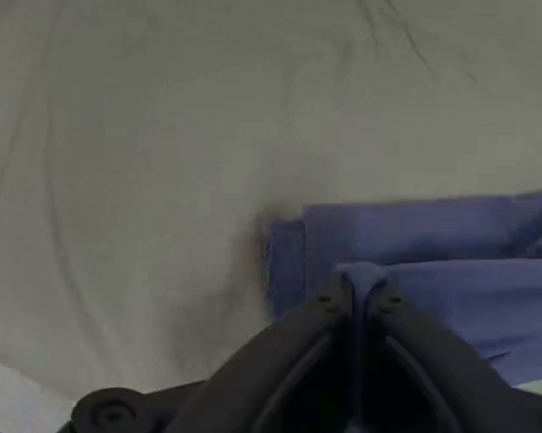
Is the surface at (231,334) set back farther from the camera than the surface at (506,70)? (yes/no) no
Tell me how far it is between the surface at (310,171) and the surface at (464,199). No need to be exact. approx. 98 millimetres
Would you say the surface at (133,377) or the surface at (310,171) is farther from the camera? the surface at (310,171)
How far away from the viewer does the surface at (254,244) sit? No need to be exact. approx. 195 millimetres
